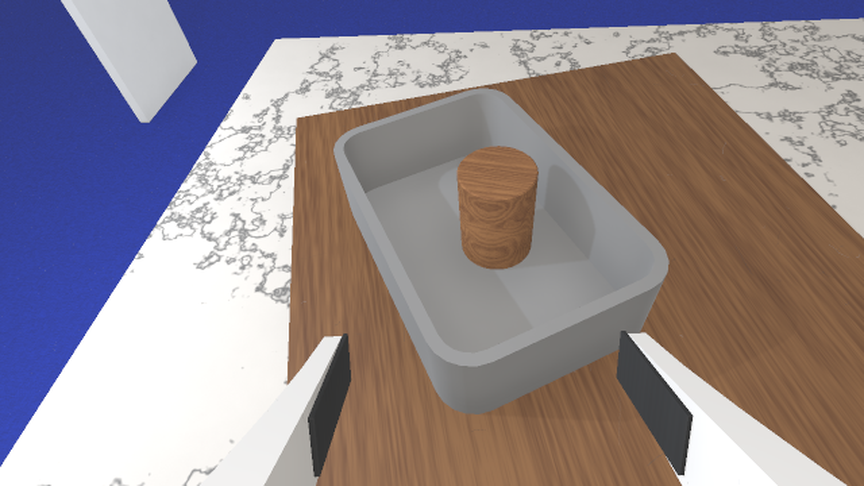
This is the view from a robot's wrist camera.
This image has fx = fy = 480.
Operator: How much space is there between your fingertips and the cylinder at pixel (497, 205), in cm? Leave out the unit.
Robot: 20
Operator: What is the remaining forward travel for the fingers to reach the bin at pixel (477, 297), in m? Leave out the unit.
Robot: 0.22
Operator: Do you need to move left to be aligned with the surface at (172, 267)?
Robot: yep
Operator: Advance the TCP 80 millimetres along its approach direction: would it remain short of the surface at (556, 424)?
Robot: yep
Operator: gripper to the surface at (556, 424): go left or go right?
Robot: right
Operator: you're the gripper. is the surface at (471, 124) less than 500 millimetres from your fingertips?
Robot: yep
